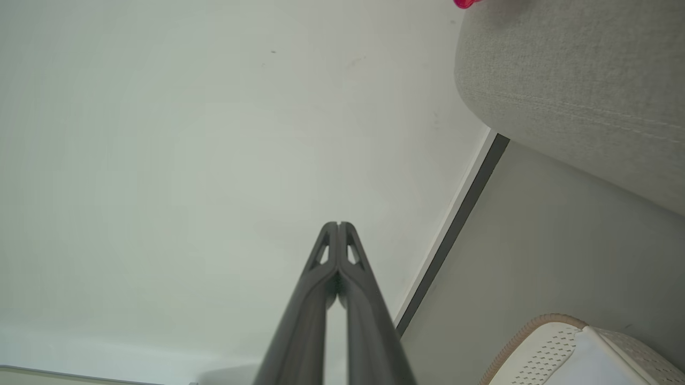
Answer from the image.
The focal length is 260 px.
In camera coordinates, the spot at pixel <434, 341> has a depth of 0.812 metres.
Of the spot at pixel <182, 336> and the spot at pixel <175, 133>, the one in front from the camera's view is the spot at pixel <175, 133>.
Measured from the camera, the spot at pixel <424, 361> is 0.840 metres away.
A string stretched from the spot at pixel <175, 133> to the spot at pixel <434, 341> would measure 0.928 metres.
